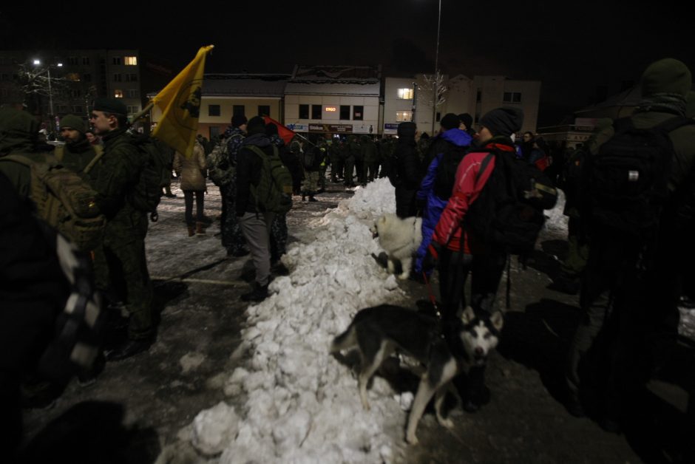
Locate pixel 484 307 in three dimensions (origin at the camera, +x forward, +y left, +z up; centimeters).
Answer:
(312, -113, -63)

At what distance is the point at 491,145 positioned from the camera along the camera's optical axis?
3.03m

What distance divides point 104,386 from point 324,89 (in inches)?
1874

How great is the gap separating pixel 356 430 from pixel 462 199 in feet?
6.33

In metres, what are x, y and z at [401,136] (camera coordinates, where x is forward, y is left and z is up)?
(6.29, -0.89, 1.59)

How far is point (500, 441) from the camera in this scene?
2865 millimetres

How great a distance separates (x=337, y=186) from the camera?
19.0 meters

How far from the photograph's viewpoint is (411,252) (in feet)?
20.1

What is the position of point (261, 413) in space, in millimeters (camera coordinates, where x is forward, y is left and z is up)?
(2861, 652, -1374)

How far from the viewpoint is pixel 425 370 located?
9.28 feet

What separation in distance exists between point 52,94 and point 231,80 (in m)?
22.0

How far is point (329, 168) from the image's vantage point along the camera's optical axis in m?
29.2

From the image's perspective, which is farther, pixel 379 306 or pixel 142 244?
pixel 142 244

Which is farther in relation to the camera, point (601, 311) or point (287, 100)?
point (287, 100)

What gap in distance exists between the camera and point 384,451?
2.66 metres

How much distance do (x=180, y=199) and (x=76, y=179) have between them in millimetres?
10714

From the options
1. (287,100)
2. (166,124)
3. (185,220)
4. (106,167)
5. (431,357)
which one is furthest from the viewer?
(287,100)

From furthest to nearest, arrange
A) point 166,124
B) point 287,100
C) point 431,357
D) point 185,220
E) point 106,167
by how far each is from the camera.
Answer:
point 287,100
point 185,220
point 166,124
point 106,167
point 431,357

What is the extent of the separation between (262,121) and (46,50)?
66230 mm

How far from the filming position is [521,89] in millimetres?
51531

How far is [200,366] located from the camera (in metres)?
3.71

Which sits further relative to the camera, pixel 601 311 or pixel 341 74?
pixel 341 74

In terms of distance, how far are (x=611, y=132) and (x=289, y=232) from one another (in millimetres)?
6736
